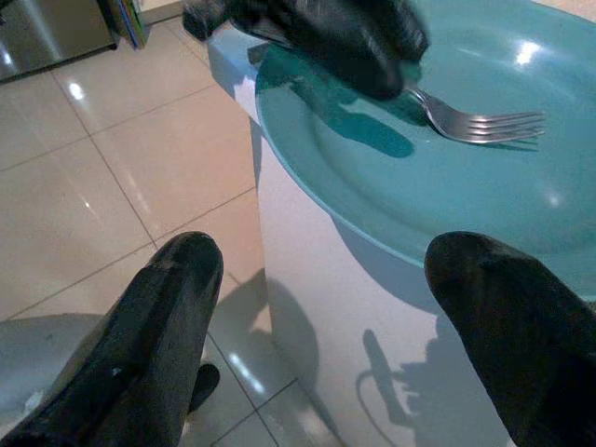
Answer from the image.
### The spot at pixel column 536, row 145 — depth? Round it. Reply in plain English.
The spot at pixel column 536, row 145 sits 19 cm from the camera.

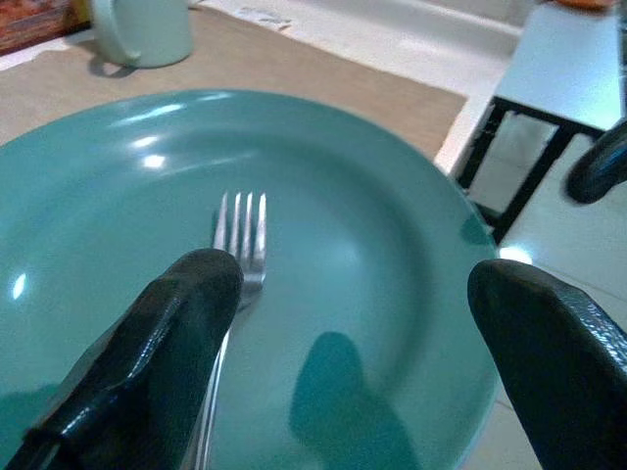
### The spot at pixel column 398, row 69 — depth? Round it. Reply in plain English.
The spot at pixel column 398, row 69 sits 36 cm from the camera.

